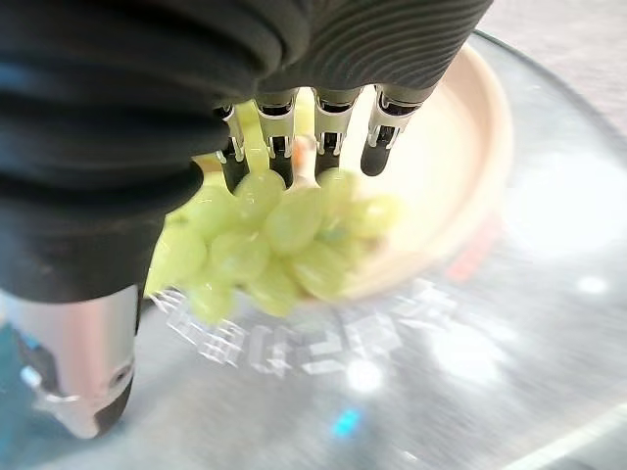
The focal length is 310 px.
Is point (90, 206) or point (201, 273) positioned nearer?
point (90, 206)

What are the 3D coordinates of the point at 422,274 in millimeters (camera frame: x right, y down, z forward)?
(56, 11, 139)

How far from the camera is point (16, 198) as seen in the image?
4.2 cm

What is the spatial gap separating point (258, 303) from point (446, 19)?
10.3cm

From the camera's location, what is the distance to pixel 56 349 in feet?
0.187

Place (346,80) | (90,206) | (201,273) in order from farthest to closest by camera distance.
1. (201,273)
2. (346,80)
3. (90,206)

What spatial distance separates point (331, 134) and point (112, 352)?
0.409ft

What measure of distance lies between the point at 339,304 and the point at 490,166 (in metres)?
0.087

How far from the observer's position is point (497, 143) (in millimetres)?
136

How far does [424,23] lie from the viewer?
6.8 cm

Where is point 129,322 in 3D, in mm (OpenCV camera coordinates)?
(-37, 16, 68)

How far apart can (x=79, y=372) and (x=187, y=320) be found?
11.6 centimetres

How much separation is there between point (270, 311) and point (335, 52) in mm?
91

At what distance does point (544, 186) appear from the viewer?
15.2cm

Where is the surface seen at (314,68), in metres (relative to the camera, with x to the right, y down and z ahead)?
(0.005, -0.054, 0.091)

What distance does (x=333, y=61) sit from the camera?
87 millimetres

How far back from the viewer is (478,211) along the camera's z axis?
127 millimetres

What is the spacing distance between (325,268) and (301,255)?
0.012 metres

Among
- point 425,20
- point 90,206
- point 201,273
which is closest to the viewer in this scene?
point 90,206

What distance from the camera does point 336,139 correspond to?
0.150 metres

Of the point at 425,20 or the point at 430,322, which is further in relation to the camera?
the point at 430,322

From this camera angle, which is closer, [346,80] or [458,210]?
[346,80]

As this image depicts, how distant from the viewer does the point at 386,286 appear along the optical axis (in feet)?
0.422
